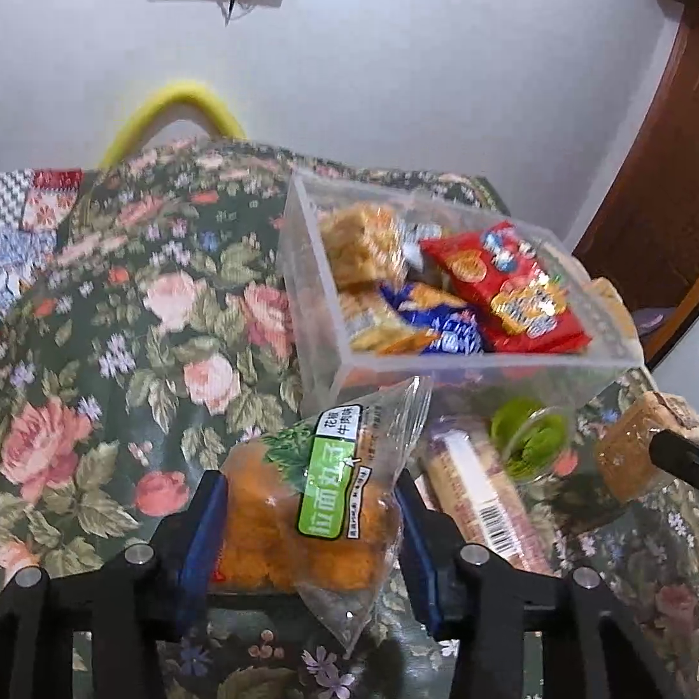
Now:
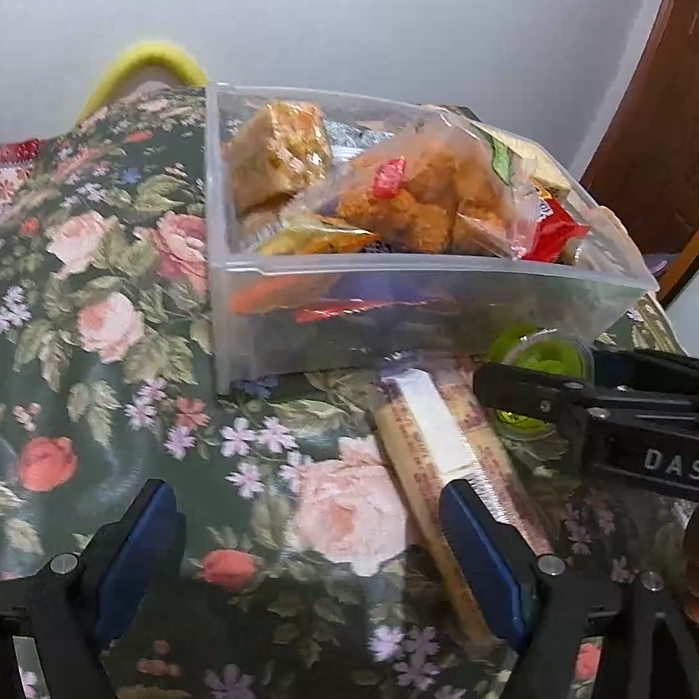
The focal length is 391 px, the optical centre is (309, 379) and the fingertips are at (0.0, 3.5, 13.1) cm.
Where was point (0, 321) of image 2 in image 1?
[107, 365]
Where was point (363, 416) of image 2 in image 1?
[415, 463]
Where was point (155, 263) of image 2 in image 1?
[245, 329]
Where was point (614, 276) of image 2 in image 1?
[606, 359]
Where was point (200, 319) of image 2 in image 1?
[286, 382]
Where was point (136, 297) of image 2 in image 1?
[233, 359]
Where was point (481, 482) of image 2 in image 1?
[499, 513]
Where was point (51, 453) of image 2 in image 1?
[166, 485]
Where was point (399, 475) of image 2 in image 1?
[442, 506]
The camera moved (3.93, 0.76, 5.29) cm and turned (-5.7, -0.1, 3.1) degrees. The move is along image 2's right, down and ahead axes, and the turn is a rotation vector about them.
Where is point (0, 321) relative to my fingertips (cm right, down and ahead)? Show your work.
Match in image 1: (107, 365)
Lens distortion: too large to triangulate
Depth ~ 15.3 cm
Right of the camera ~ -15.9 cm
Down from the camera ~ -3.0 cm
From the fingertips = (right, down, depth) - fingertips = (-15.9, -3.0, 15.3) - (0.0, 3.5, 13.1) = (-15.9, -6.5, 2.2) cm
Would the fingertips close on that exact spot? no
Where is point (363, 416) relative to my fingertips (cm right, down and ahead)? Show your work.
Match in image 1: (415, 463)
Lens distortion: too large to triangulate
Depth ~ 16.5 cm
Right of the camera = (x - centre x) * depth / focal length = (363 - 309) * 16.5 / 391 = 2.3 cm
Down from the camera = (y - centre y) * depth / focal length = (416 - 379) * 16.5 / 391 = 1.6 cm
From the fingertips = (right, down, depth) - fingertips = (2.3, 1.6, 16.5) - (0.0, 3.5, 13.1) = (2.3, -1.9, 3.4) cm
Would the fingertips close on that exact spot? no
